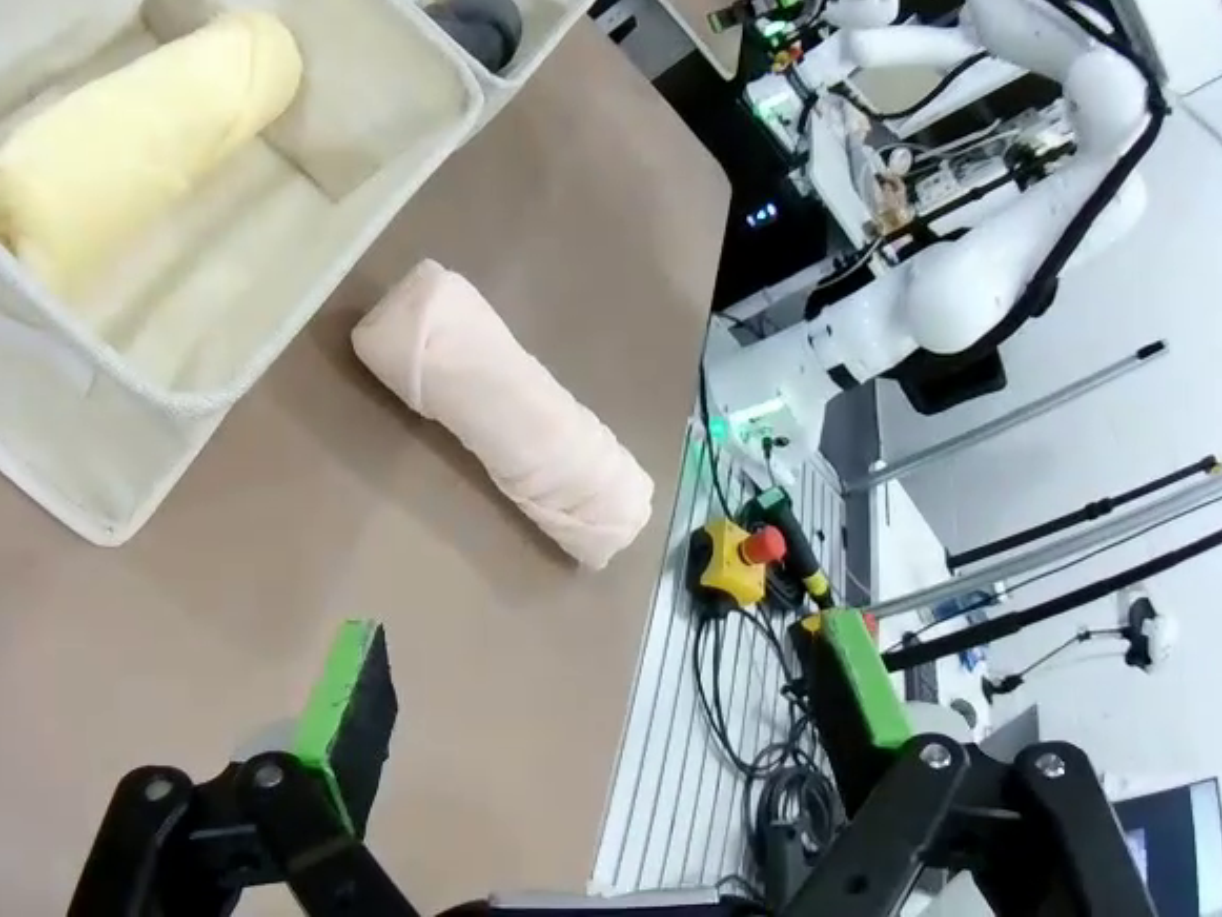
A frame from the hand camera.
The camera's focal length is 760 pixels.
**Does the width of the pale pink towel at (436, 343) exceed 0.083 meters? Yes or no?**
No

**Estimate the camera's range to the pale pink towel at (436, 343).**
395 millimeters

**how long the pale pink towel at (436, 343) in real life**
204 millimeters

